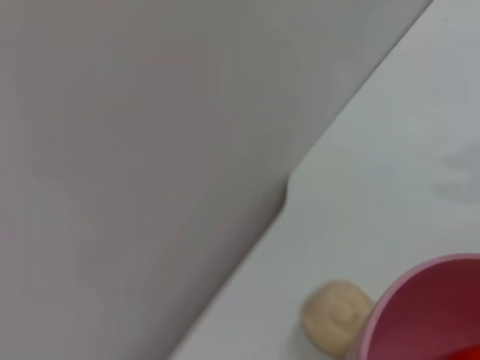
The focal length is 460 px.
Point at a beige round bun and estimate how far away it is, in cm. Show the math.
Location: (335, 313)
Edges: (314, 346), (352, 282)
Span in pixels = sqrt((352 - 314)^2 + (346 - 282)^2) = 74 px
Actual span ≈ 5.7 cm
Distance from the camera = focal length * actual span / span in pixels = 460 * 5.7 / 74 = 35.4 cm
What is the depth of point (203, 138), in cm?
41.0
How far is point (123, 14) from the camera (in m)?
0.32
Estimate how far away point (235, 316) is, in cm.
42.0
